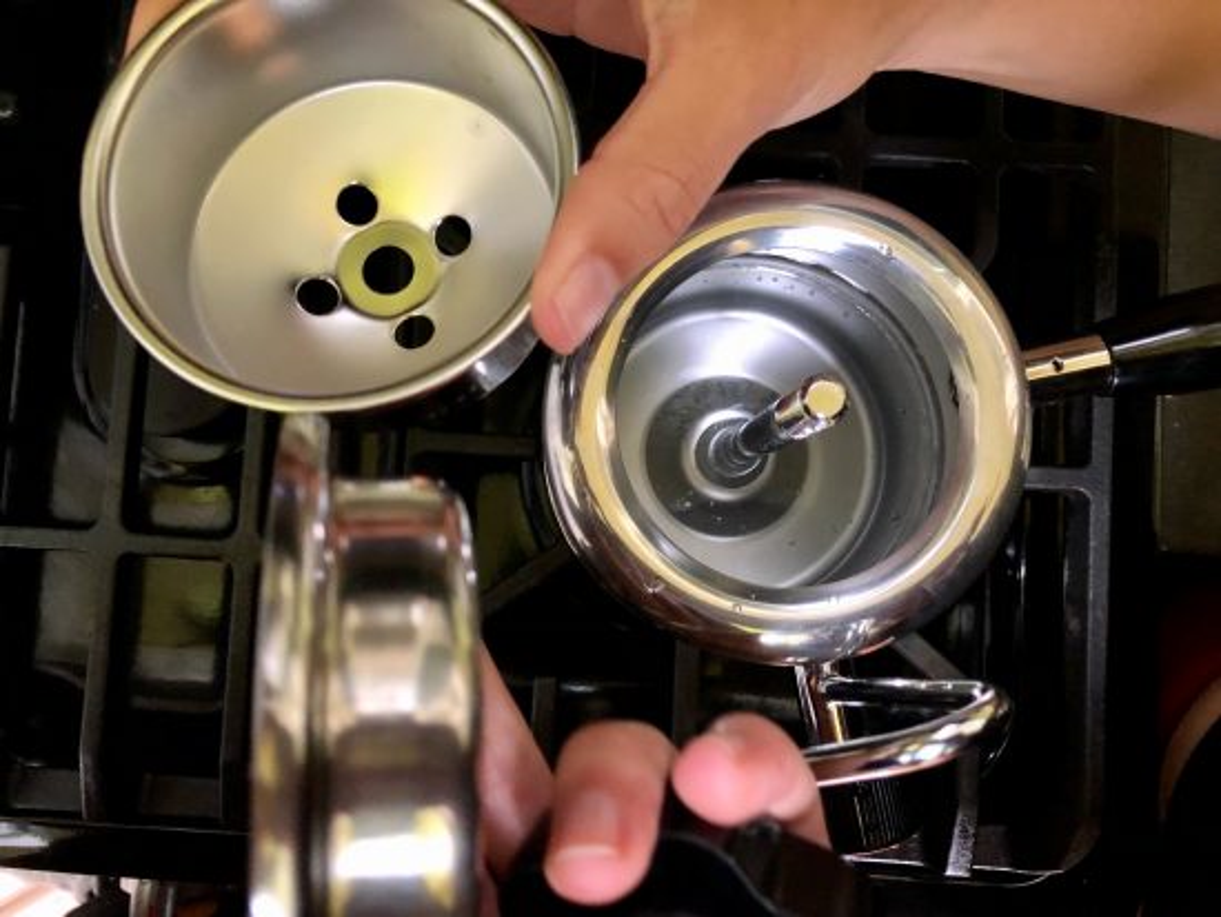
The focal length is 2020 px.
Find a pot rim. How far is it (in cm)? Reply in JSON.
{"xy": [860, 591], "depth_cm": 36.6}
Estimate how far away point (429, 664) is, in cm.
29.4
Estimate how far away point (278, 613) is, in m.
0.297
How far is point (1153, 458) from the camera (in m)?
0.445
